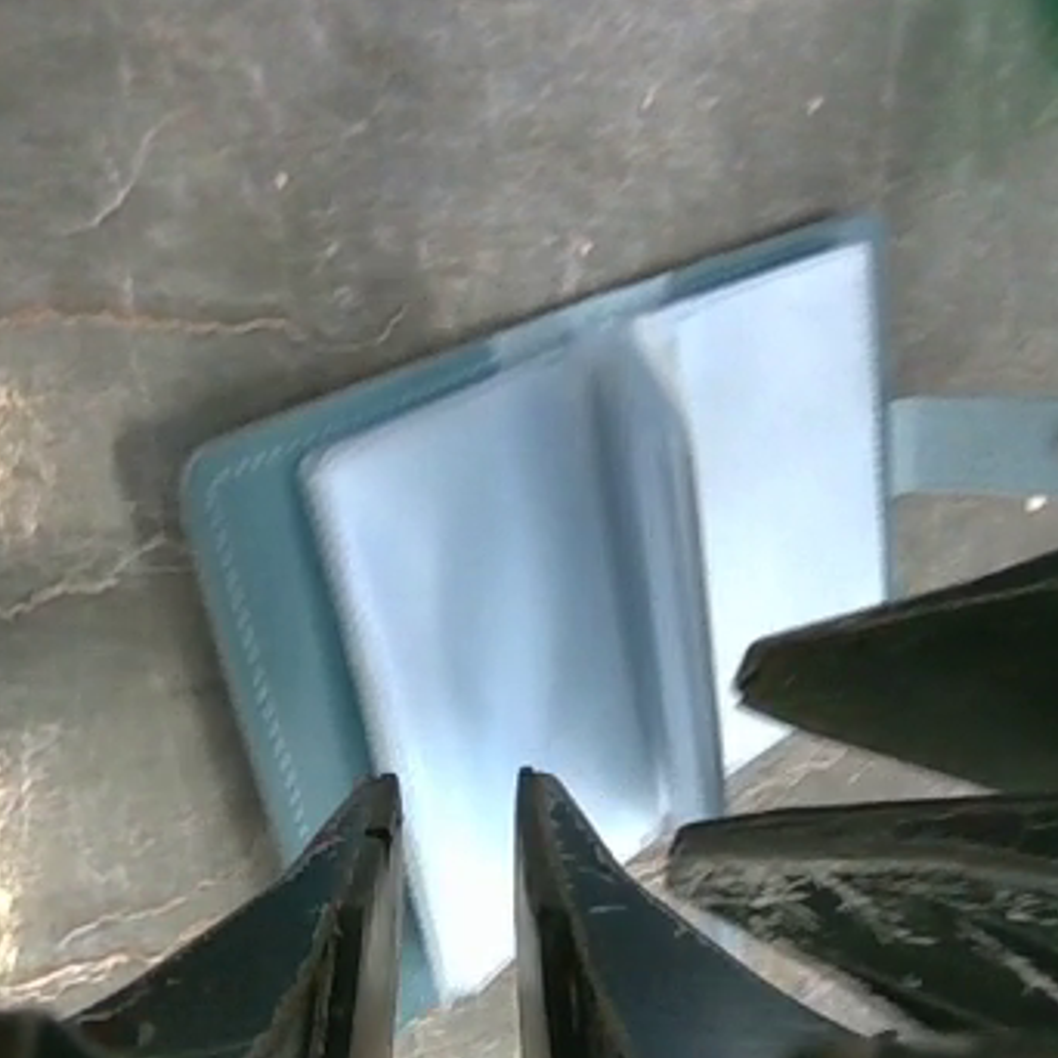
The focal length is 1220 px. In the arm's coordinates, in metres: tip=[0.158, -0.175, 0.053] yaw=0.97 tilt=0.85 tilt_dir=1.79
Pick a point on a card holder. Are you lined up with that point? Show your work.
Card holder: at (252, 620)
Where the gripper would land if lowered straight down: (264, 712)
Error right in the picture ≈ -0.001 m
Error up in the picture ≈ 0.015 m
Picture right, in the arm's axes = (cos(yaw), sin(yaw)) = (cos(0.97), sin(0.97)) = (0.565, 0.825)
Picture up, in the arm's axes = (-sin(yaw), cos(yaw)) = (-0.825, 0.565)
Move = error right · picture right + error up · picture up = -0.001 · (0.565, 0.825) + 0.015 · (-0.825, 0.565) = (-0.013, 0.008) m
Goal = tip + move = (0.158, -0.175) + (-0.013, 0.008) = (0.145, -0.167) m
Length of the move = √((-0.013)² + 0.008²) = 0.015 m
Lined up (within 0.02 m)? 0.015 < 0.02, so yes
